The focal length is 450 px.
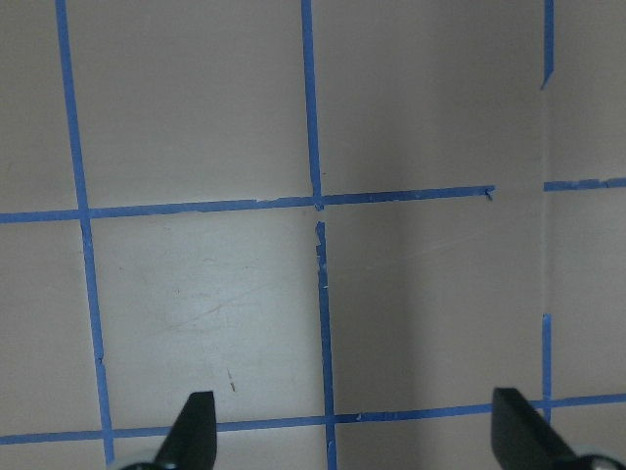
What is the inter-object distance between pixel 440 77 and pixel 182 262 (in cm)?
32.4

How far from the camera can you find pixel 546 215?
0.48m

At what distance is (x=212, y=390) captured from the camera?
48.7 centimetres

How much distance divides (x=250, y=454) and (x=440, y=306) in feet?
0.86

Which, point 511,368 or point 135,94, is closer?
point 135,94

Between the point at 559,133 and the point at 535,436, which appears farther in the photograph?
the point at 559,133

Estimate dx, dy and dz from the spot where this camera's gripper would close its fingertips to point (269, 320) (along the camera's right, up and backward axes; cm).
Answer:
(-6.1, -3.1, -32.1)

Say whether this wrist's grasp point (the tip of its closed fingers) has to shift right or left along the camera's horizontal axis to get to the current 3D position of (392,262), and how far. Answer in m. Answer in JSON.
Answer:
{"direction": "right", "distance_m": 0.069}

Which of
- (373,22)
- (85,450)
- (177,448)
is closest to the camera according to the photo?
(177,448)

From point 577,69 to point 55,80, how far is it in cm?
52.5

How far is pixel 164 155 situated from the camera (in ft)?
1.50

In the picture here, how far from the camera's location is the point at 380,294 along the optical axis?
481mm

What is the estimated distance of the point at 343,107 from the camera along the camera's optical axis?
0.46 meters

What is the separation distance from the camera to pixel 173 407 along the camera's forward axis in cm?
48.8

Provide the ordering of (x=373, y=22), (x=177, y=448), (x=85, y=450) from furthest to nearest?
1. (x=85, y=450)
2. (x=373, y=22)
3. (x=177, y=448)

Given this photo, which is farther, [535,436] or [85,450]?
[85,450]

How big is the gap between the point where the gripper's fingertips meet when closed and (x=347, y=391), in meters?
0.35

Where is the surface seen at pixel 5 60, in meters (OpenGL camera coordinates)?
(-0.305, 0.174, -0.444)

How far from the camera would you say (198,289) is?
0.47 meters

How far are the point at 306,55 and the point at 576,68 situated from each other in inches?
10.82

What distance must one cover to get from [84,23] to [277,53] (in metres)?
0.19

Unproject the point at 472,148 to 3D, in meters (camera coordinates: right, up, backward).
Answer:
(0.162, 0.091, -0.466)

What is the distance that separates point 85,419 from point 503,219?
1.618 feet

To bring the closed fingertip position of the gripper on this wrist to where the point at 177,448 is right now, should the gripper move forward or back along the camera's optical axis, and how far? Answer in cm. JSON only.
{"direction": "back", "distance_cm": 4.7}

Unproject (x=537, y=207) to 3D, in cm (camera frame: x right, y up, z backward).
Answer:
(23.2, 3.1, -47.5)

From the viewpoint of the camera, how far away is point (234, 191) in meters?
0.47

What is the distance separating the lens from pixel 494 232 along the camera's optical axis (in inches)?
18.77
